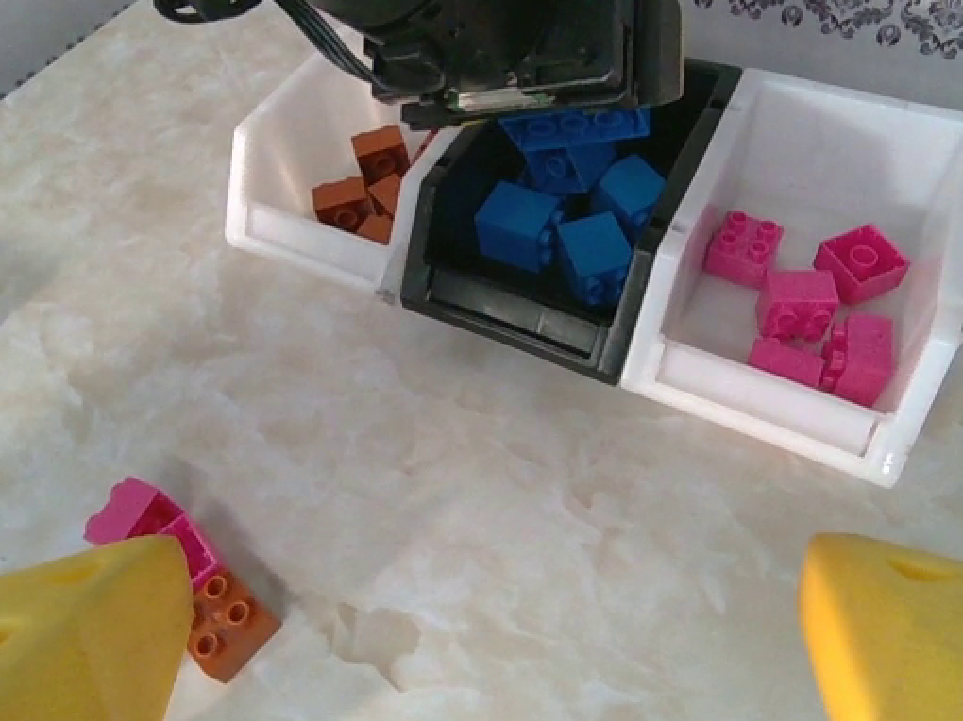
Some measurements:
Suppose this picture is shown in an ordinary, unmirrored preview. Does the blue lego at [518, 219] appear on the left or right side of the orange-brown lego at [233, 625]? right
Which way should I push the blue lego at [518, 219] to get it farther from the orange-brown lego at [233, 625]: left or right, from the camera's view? right
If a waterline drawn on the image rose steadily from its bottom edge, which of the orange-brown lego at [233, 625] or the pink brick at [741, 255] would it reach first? the orange-brown lego
